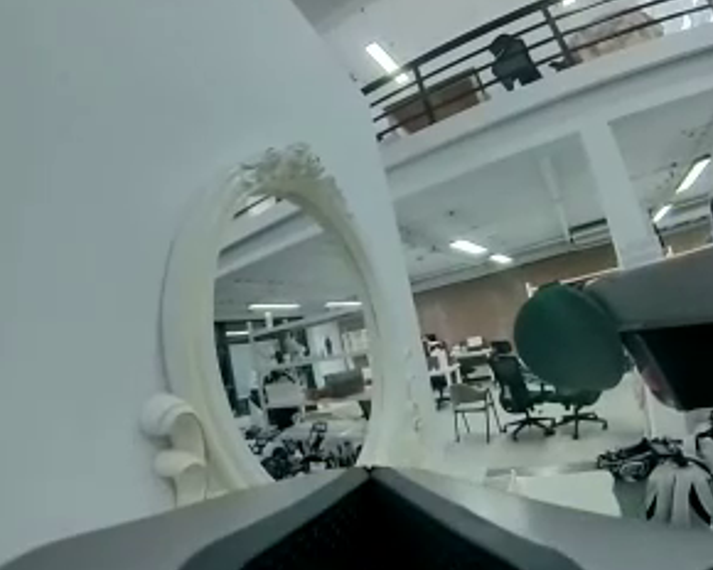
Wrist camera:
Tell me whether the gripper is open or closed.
It appears closed.
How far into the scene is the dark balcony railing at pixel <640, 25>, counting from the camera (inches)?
91.3
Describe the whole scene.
An ornate cream-colored oval mirror stands against a white wall, with the dark gripper at the bottom of the view. To the right is a large office-like room with desks, chairs and a rounded dark green object in the foreground. Above it is an upper level with a dark railing, and bright ceiling lights are visible.
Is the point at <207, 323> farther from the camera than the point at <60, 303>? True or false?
true
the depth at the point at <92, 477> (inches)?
13.2
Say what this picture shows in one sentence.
A tilted view from a gripper camera shows an ornate oval mirror by a white wall in a two-level workspace with chairs and desks.
